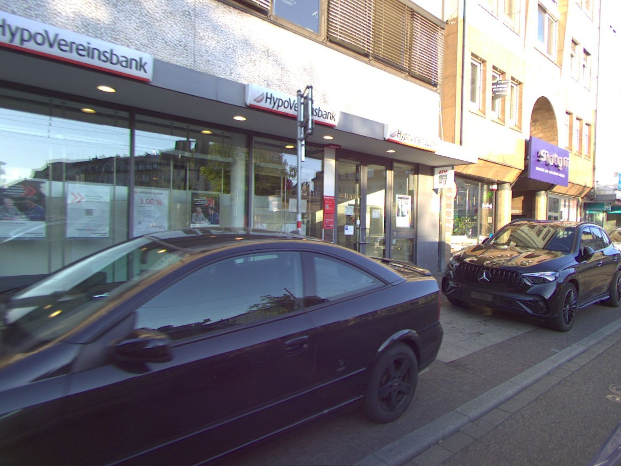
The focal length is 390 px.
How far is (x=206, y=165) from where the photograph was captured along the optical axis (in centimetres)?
1232

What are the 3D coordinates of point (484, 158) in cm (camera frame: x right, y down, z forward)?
(565, -233, 1227)

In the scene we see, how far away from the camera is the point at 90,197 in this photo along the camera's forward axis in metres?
6.40

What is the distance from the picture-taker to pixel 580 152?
17.8m

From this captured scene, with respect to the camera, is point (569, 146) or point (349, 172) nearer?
point (349, 172)

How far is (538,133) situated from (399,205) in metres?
10.5

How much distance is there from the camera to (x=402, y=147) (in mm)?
8981

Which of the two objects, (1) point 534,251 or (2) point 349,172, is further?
(2) point 349,172

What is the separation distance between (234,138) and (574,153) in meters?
16.7

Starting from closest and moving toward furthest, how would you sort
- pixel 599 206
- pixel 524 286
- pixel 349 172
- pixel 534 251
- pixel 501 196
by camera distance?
1. pixel 524 286
2. pixel 534 251
3. pixel 349 172
4. pixel 501 196
5. pixel 599 206

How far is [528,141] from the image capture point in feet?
46.1

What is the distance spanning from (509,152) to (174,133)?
36.4ft

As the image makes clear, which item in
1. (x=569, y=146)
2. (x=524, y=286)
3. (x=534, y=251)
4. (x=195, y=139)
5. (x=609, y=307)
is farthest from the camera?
(x=569, y=146)

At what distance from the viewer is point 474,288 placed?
19.4ft

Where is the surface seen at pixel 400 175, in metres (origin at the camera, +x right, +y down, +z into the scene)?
(2.81, -1.72, 11.85)

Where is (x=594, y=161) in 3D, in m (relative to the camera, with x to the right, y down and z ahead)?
(14.41, -3.50, 19.00)

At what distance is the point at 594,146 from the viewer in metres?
18.9

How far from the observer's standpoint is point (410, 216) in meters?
10.8

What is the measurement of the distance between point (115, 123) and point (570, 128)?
62.1 feet

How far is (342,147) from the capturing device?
9076 millimetres

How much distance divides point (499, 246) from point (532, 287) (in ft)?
3.62

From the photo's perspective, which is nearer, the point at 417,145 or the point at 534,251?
the point at 534,251

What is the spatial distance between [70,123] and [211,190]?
2.92m
